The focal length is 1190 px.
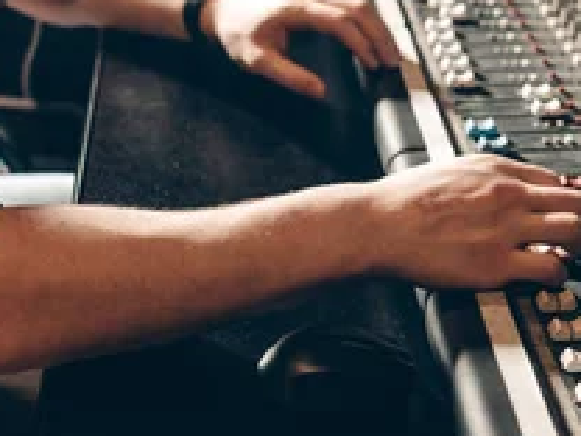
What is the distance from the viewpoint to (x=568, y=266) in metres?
0.80

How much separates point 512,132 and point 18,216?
0.41 meters

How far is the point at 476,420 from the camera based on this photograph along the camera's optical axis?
68cm

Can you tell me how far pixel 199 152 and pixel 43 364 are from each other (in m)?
0.35

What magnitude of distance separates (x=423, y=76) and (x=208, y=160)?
8.0 inches

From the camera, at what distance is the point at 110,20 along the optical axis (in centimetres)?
132

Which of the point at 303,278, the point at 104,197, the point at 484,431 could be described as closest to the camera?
the point at 484,431

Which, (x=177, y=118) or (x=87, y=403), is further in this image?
(x=177, y=118)

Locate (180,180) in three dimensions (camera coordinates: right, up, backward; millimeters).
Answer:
(-92, 32, -1026)

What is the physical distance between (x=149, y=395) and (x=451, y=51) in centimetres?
45

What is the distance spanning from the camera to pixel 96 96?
3.83ft

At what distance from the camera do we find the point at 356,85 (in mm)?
1244

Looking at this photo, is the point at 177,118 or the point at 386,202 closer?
the point at 386,202

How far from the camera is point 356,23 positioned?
1.11m

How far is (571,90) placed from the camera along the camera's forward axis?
3.37 feet

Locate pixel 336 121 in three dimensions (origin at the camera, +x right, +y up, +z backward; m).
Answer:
(0.05, 0.09, -1.16)

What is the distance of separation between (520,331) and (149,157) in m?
0.43

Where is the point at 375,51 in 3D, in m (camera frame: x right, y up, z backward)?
(0.08, 0.15, -1.08)

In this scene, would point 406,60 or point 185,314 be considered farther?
point 406,60

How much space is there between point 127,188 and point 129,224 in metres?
0.21

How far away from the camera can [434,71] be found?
1061 mm

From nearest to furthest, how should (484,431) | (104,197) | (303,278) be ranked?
1. (484,431)
2. (303,278)
3. (104,197)

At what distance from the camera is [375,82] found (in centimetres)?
107
